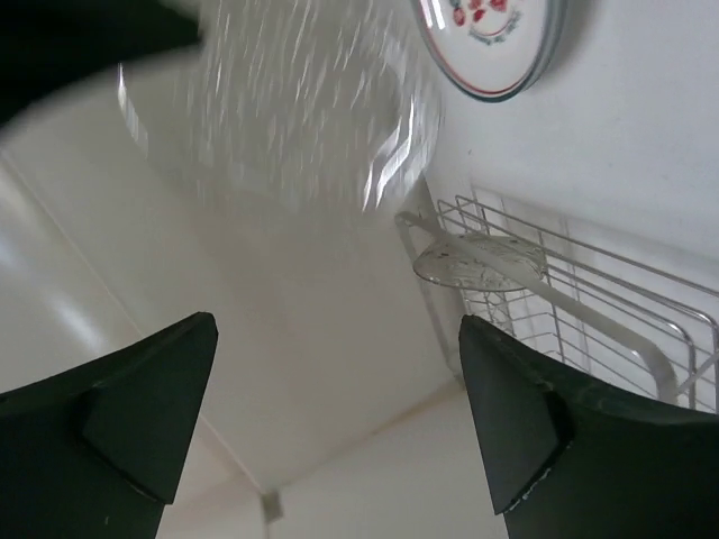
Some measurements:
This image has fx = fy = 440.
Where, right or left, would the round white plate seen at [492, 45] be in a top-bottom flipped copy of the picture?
right

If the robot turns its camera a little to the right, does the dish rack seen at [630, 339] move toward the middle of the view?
yes

